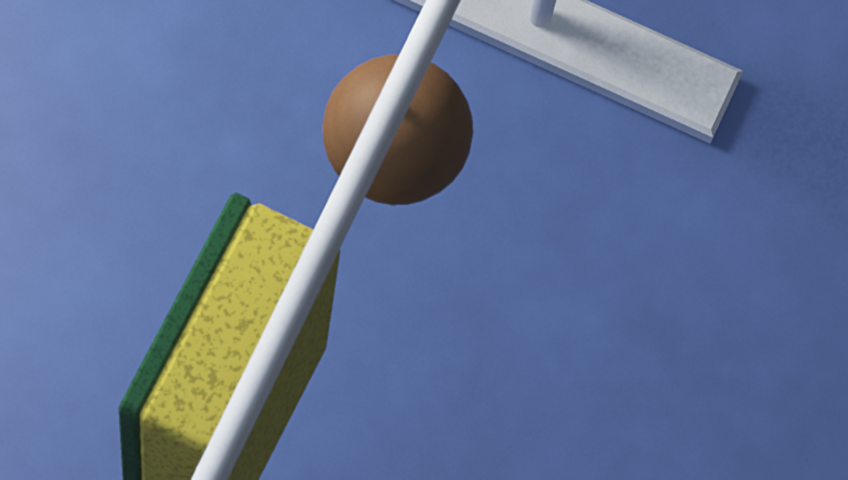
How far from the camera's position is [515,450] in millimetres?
1436

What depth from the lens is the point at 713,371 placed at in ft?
4.754

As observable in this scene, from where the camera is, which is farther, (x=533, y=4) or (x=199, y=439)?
(x=533, y=4)

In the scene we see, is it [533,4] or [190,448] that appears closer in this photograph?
[190,448]

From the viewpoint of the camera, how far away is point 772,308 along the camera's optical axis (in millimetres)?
1457

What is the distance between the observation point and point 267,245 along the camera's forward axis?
40.97 inches

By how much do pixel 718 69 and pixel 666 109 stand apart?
26 mm

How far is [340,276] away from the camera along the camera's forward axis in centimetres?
145.1

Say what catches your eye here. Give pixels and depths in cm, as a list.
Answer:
- ball [417, 139]: 105.7 cm

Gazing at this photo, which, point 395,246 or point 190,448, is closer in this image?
point 190,448

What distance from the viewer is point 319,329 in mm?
1093

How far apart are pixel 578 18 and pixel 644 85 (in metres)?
0.037

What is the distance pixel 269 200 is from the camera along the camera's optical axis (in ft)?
4.782

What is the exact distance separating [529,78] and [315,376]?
146mm

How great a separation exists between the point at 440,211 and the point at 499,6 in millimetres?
84

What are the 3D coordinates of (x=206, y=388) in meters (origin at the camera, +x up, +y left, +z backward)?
(-0.040, 0.059, -1.028)

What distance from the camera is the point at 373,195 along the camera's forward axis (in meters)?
1.070

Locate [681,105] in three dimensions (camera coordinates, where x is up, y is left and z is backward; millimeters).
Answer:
(52, -99, -1466)
